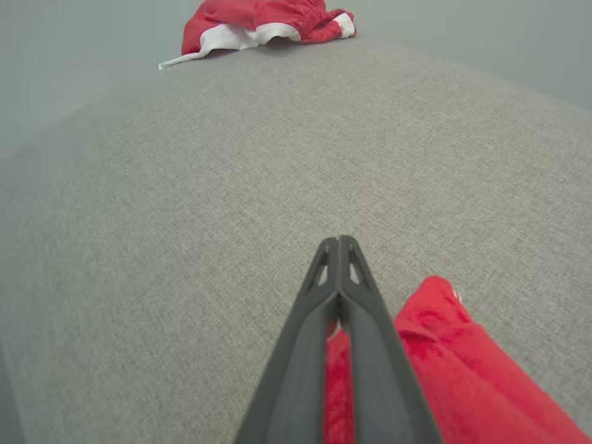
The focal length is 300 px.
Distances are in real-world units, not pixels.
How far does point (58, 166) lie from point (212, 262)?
7.94 inches

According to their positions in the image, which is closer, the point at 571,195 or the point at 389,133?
the point at 571,195

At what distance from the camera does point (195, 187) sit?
0.22 m

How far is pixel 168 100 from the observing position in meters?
0.32

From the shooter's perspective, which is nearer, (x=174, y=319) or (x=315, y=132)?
(x=174, y=319)

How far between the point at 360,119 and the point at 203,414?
0.22 metres

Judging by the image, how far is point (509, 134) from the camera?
21.2 centimetres

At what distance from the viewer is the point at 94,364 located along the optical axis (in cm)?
16.6

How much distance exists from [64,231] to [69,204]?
0.091ft

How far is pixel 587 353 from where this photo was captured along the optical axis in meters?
0.12

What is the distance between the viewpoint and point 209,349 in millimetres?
157

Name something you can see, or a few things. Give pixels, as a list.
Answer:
- red fabric [457, 370]

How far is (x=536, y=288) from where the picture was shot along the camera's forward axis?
0.14 meters

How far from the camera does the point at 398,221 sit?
180 millimetres

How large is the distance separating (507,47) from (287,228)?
0.54 meters

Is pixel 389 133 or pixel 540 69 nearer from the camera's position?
pixel 389 133

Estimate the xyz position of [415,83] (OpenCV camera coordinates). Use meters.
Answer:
(0.112, -0.129, 0.271)

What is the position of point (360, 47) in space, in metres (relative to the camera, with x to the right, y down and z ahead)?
(0.074, -0.201, 0.340)
